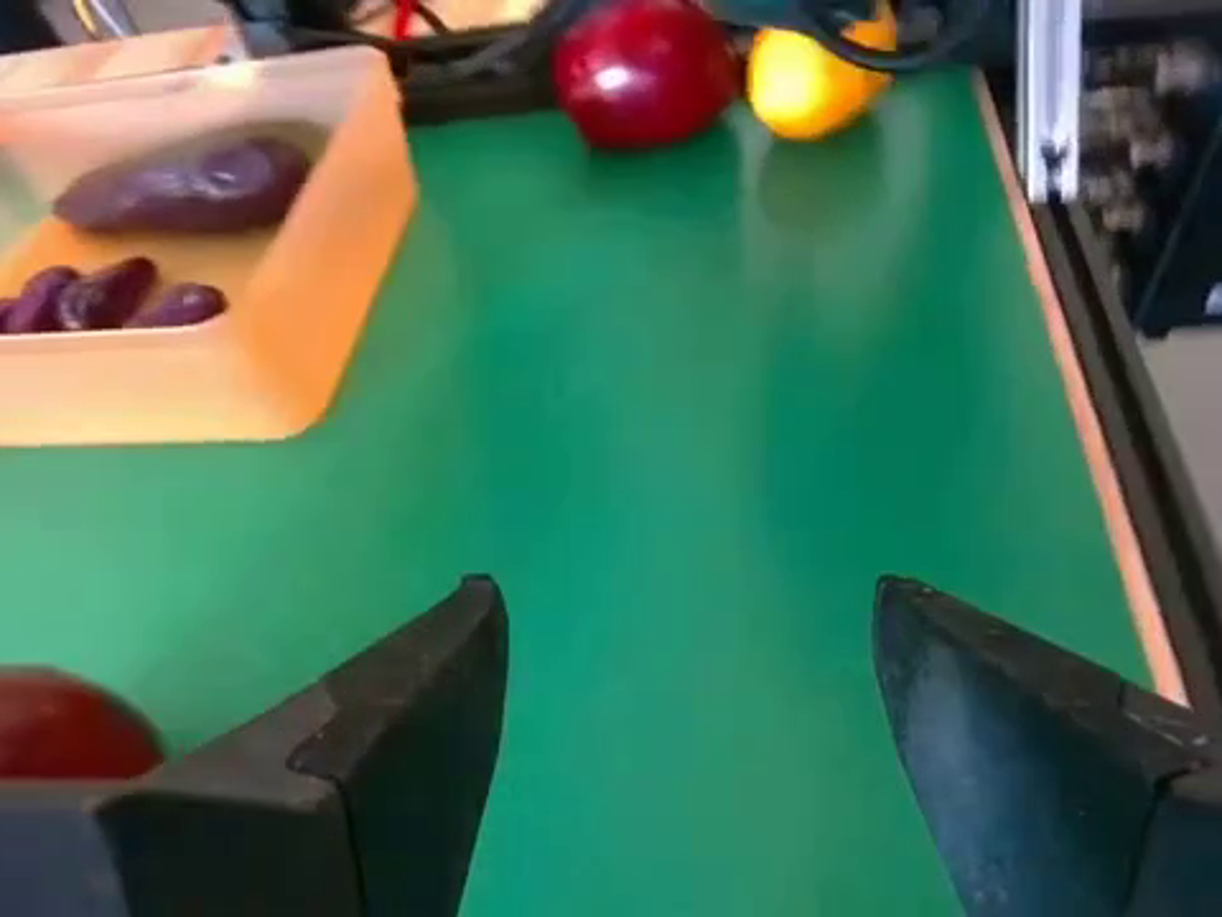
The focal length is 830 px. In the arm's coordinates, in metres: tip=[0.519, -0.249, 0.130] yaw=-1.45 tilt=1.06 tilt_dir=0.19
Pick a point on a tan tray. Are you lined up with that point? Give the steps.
Tan tray: at (319, 306)
Spot straight below the gripper: (722, 864)
Gap right in the picture ≈ -0.139 m
Gap up in the picture ≈ 0.198 m
Picture right, in the arm's axes = (cos(yaw), sin(yaw)) = (cos(-1.45), sin(-1.45)) = (0.121, -0.993)
Picture up, in the arm's axes = (-sin(yaw), cos(yaw)) = (0.993, 0.121)
Move = gap right * picture right + gap up * picture up = -0.139 * (0.121, -0.993) + 0.198 * (0.993, 0.121) = (0.180, 0.162) m
Goal = tip + move = (0.519, -0.249) + (0.180, 0.162) = (0.699, -0.087) m
Length of the move = sqrt(0.180^2 + 0.162^2) = 0.242 m
Lined up (within 0.02 m)? 0.242 >= 0.02, so no
